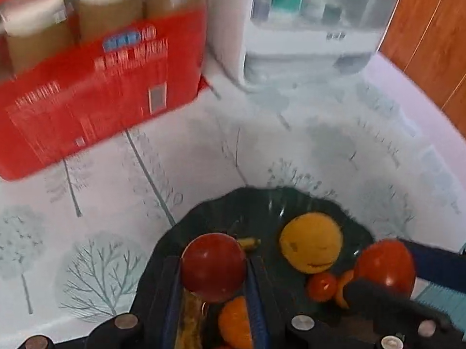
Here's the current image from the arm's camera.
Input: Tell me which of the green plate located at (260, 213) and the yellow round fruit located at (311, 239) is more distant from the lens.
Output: the green plate
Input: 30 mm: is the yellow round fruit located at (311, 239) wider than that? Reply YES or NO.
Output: YES
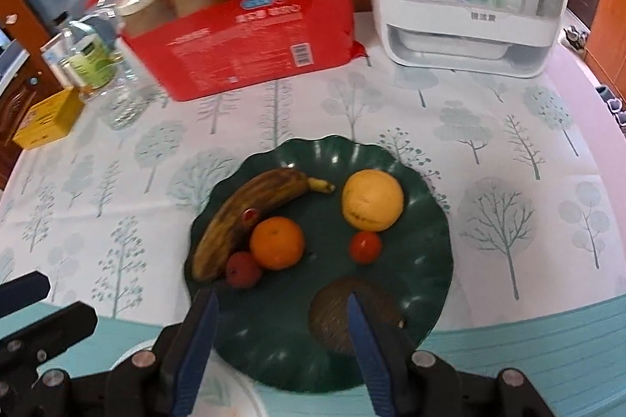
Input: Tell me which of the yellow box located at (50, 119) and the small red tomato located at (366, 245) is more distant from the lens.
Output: the yellow box
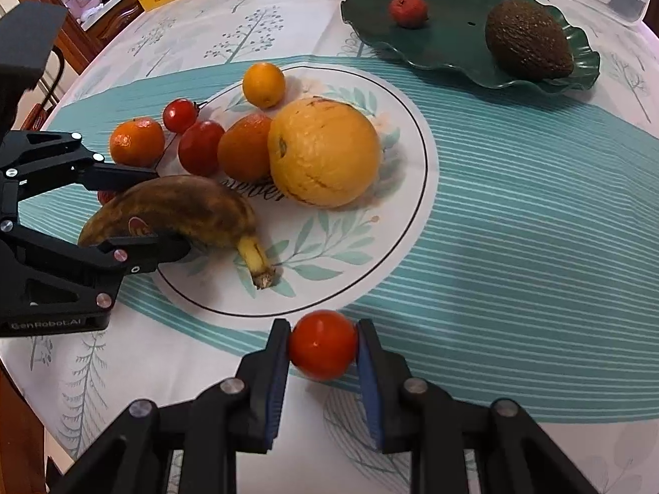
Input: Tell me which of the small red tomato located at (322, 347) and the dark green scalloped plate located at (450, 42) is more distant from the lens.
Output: the dark green scalloped plate
